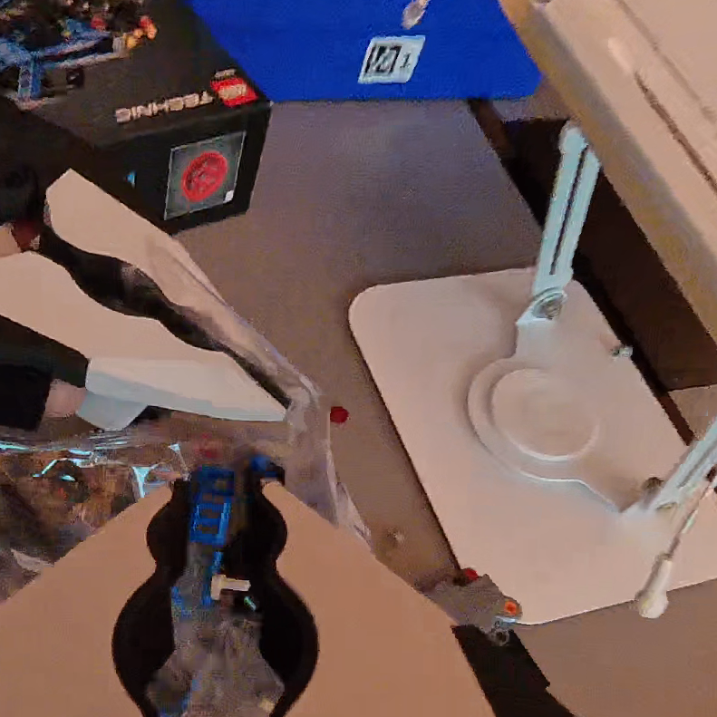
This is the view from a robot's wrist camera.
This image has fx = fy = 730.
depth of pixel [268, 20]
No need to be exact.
0.54 m
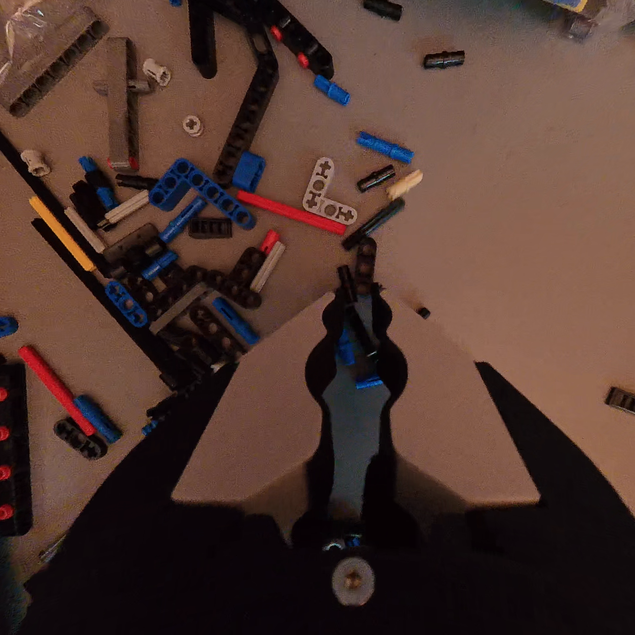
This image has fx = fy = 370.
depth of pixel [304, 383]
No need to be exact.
0.09 m
